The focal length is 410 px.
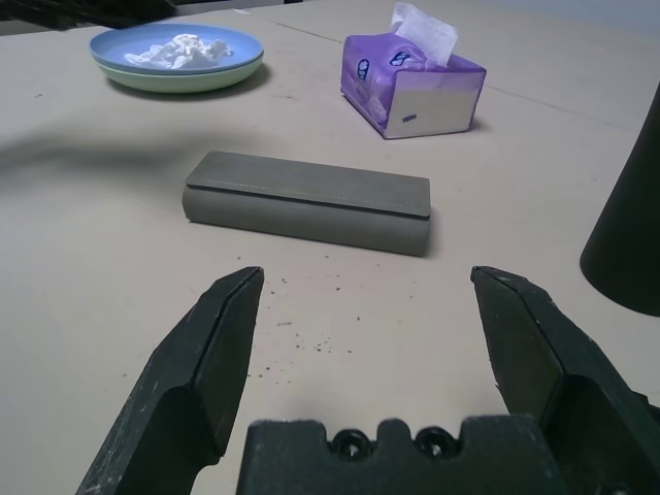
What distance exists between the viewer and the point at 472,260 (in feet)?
0.818

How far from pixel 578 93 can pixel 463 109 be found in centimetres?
25.7

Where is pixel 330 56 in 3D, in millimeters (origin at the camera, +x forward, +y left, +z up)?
(589, -6, 276)

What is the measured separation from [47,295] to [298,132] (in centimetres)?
24.5

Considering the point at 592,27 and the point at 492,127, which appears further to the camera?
the point at 592,27

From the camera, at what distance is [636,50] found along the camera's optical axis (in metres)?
0.773

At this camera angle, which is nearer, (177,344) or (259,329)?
(177,344)

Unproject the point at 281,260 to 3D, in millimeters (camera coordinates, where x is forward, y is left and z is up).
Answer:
(236, 26, -8)

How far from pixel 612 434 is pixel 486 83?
1.823 feet

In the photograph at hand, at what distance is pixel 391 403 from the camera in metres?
0.170

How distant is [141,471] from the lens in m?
0.065

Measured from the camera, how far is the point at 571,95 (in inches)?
20.64

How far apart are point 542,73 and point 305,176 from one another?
517 mm

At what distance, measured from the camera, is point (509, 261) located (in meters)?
0.251

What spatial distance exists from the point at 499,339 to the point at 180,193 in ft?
0.780

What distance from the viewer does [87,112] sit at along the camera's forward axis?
0.377 meters

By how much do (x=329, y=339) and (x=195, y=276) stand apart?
0.268 feet

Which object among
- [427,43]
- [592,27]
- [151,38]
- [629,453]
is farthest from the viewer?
[592,27]

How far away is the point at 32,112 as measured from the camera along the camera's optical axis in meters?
0.367

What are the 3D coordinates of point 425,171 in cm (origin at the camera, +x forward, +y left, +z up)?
(33.4, -8.1, 6.1)

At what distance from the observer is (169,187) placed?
0.288 meters

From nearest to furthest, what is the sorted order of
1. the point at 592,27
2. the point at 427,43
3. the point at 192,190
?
the point at 192,190 → the point at 427,43 → the point at 592,27

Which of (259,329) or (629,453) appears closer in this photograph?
(629,453)
